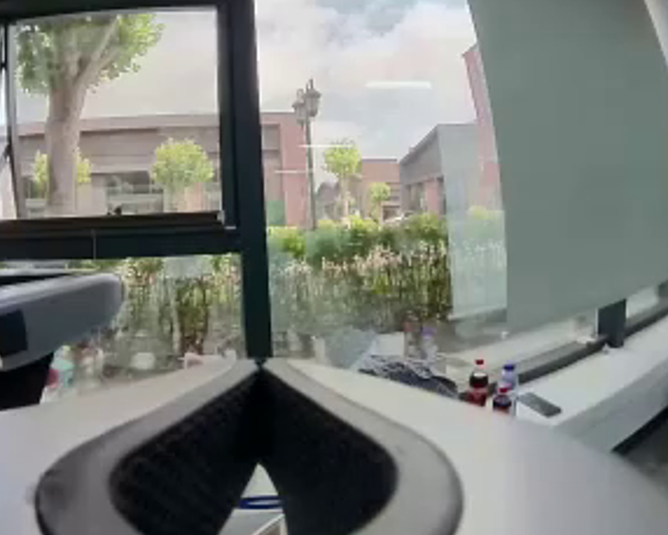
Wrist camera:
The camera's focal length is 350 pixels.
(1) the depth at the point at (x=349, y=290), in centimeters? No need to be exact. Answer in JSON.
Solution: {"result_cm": 113}
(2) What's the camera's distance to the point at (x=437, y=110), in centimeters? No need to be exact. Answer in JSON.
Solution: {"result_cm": 114}
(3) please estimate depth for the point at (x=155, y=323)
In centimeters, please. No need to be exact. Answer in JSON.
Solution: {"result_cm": 113}
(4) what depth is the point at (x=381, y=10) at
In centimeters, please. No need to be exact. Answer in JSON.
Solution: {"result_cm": 103}
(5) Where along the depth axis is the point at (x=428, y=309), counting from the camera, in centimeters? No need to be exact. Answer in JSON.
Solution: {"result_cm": 123}
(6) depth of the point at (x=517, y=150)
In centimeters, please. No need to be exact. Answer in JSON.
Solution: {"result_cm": 122}
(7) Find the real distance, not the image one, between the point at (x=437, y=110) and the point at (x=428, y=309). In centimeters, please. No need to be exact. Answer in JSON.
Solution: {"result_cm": 67}
